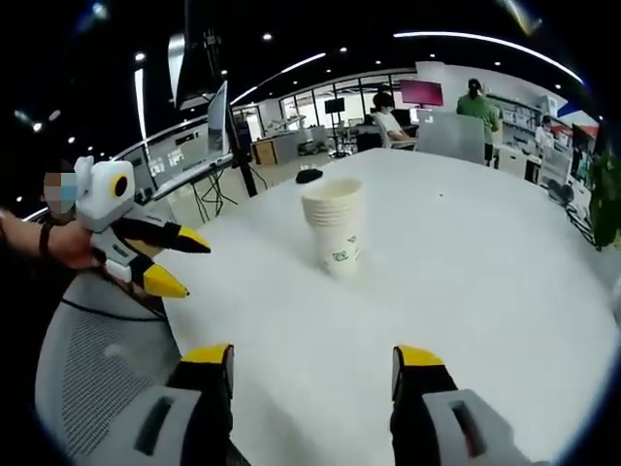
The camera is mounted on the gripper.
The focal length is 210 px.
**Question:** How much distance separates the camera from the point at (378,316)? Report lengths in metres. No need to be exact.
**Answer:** 0.21 metres

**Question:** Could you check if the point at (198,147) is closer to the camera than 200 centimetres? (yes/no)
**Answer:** no

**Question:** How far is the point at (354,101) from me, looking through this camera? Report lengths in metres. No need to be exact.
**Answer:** 3.98 metres

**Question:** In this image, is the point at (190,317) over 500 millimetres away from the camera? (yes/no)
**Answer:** no

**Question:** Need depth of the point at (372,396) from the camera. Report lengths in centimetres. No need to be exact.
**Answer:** 14 centimetres

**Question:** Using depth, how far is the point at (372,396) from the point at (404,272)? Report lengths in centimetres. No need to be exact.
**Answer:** 17 centimetres

